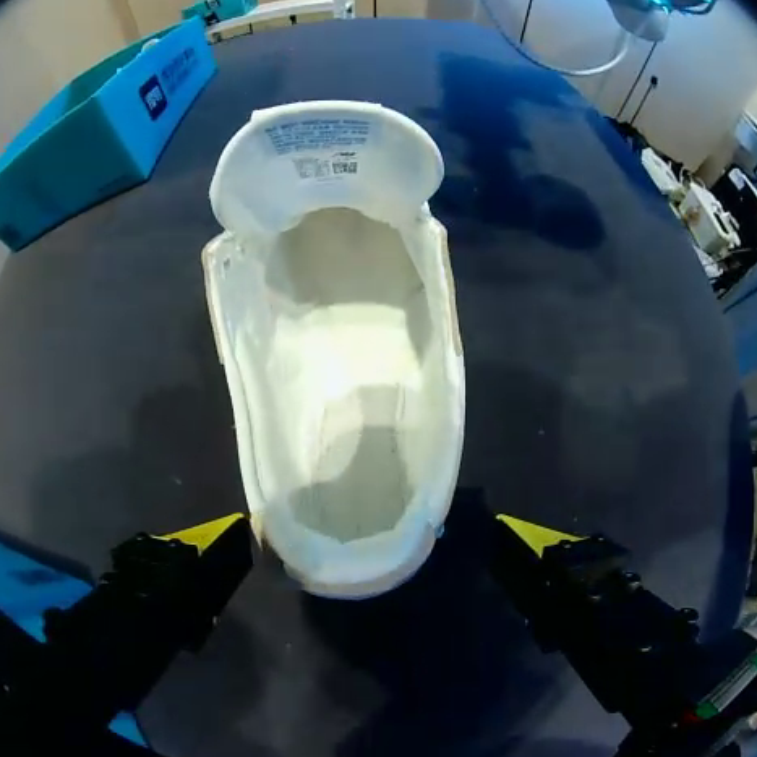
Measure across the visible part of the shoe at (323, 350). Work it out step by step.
Real size: about 8.7 cm
Endpoints: (221, 362), (459, 336)
Size in the image = sqrt((459 - 221)^2 + (362 - 336)^2) = 239 px
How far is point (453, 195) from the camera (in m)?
0.250
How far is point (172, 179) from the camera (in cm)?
27.1
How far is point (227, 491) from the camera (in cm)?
19.4
